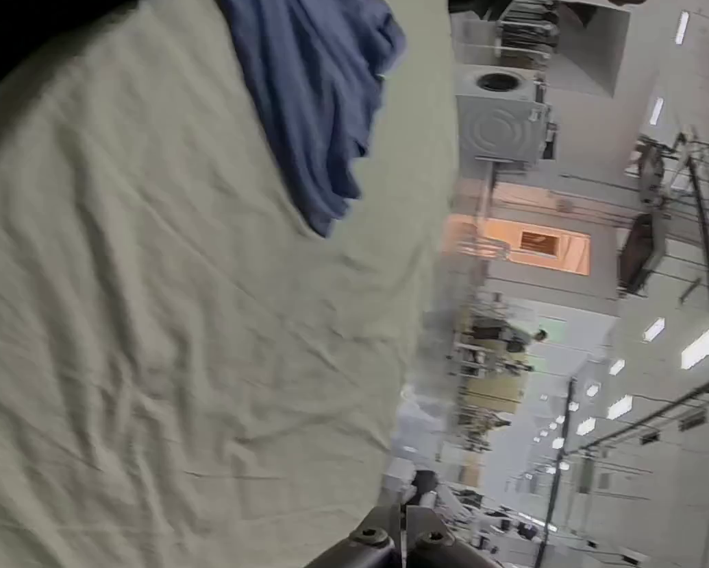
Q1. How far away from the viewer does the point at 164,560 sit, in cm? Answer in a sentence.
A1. The depth of the point at 164,560 is 30.0 centimetres.

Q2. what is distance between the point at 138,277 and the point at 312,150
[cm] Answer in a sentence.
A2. The vector from the point at 138,277 to the point at 312,150 has a length of 24.0 centimetres.

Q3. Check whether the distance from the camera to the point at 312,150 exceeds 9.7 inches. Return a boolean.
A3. true

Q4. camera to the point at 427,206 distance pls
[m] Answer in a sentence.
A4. From the viewpoint of this photo, the point at 427,206 is 0.927 metres away.

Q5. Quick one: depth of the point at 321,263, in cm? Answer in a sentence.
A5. In camera coordinates, the point at 321,263 has a depth of 52.4 centimetres.

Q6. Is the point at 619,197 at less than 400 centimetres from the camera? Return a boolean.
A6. false

